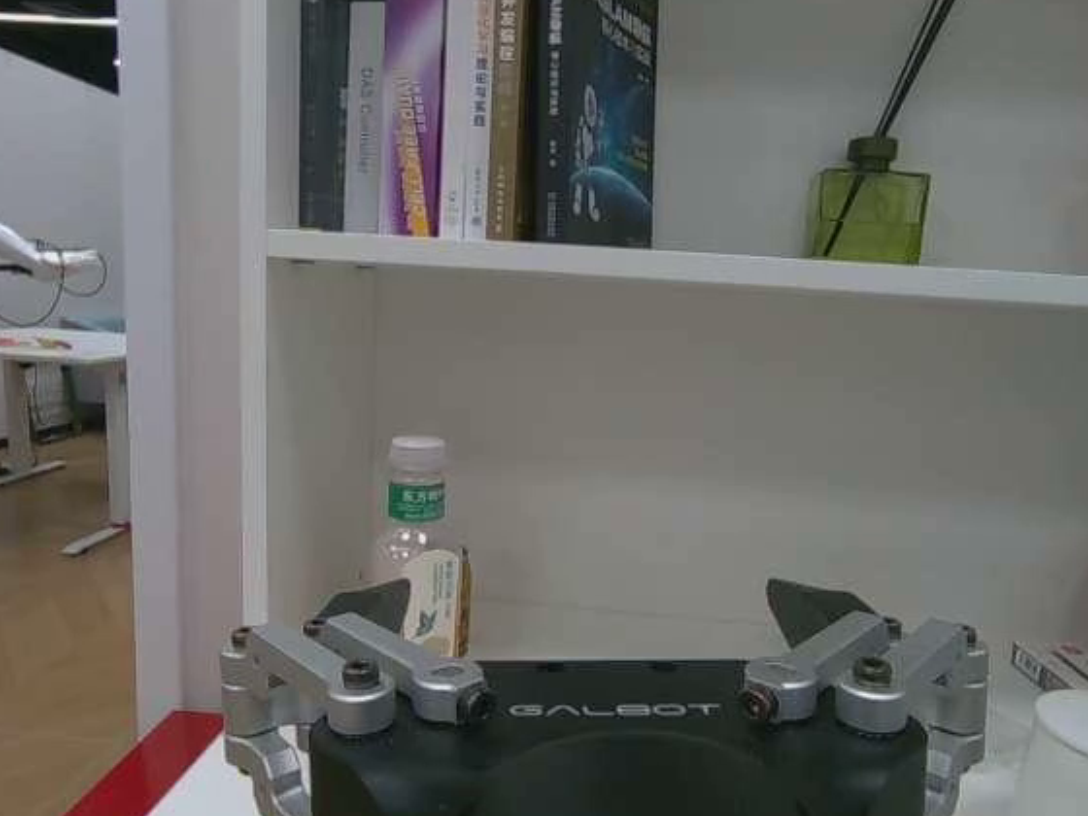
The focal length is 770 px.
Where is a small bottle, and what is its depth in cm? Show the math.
Position in the image: (869, 222)
Opposite edges: (815, 194), (926, 203)
Apparent size = √((926 - 815)² + (203 - 194)²) = 111 px
Real size ≈ 8.8 cm
Depth = focal length · real size / apparent size = 770 · 8.8 / 111 = 61.0 cm
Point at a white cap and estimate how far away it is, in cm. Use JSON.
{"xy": [420, 457], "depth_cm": 52.4}
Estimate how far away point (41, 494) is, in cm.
342.8
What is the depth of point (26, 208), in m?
4.18
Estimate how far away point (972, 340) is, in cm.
67.6
